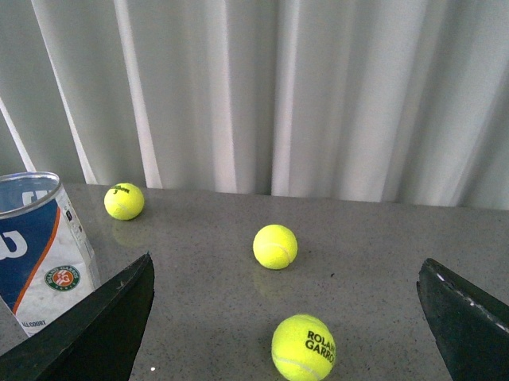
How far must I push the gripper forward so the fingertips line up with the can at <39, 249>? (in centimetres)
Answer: about 12.6 cm
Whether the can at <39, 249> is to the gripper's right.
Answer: no
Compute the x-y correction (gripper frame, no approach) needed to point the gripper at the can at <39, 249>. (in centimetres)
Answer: left 18.7 cm / down 10.0 cm
